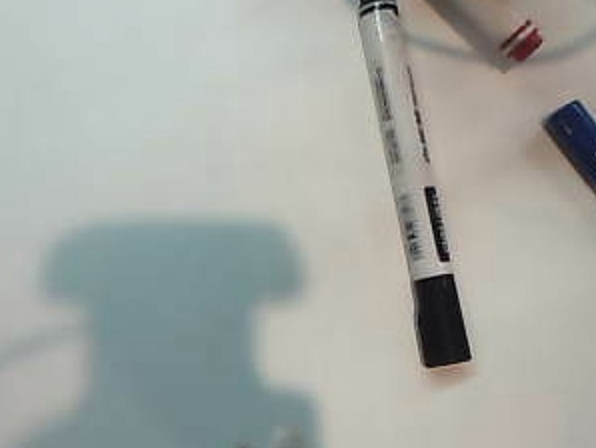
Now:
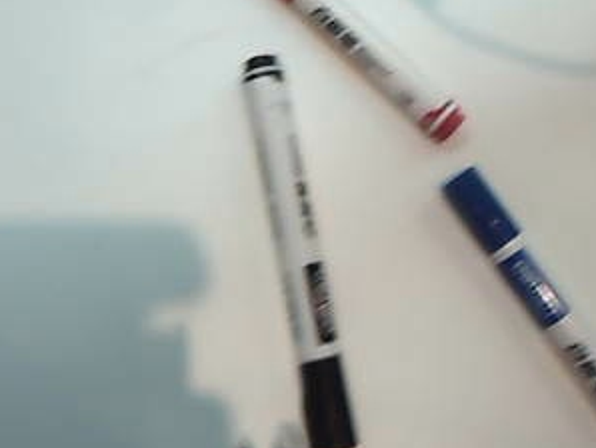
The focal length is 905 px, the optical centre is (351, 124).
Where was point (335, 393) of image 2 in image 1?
[448, 309]
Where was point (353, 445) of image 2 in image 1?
[467, 357]
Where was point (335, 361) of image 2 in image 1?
[449, 278]
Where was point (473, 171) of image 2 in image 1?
[576, 103]
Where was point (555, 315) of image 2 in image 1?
out of view
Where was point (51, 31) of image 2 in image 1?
out of view
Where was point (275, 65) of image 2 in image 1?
out of view
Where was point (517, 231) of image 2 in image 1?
out of view
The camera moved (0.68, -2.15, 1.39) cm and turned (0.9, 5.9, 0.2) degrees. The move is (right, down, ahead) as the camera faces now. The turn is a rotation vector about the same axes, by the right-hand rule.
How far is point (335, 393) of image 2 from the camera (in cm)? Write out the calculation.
In image 1: (448, 309)
Lens distortion: small
Without the rotation = (448, 309) rotated by (-0.9, -5.9, -0.2) degrees = (355, 323)
Shift in y = 323 - 393 = -70 px
Pixels from centre = 323 - 124 = 199 px
Depth = (focal length · move down - pixels from centre · move ahead) / shift = (905 · (-2.15) - 199 · 1.39) / (-70) = (-1945.75 - 276.61) / (-70) = -2222.36 / (-70) = 31.7 cm
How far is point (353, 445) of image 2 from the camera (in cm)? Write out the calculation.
In image 1: (467, 357)
Lens distortion: small
Without the rotation = (467, 357) rotated by (-0.9, -5.9, -0.2) degrees = (374, 370)
Shift in y = 370 - 445 = -75 px
Pixels from centre = 370 - 124 = 246 px
Depth = (focal length · move down - pixels from centre · move ahead) / shift = (905 · (-2.15) - 246 · 1.39) / (-75) = (-1945.75 - 341.94) / (-75) = -2287.69 / (-75) = 30.5 cm
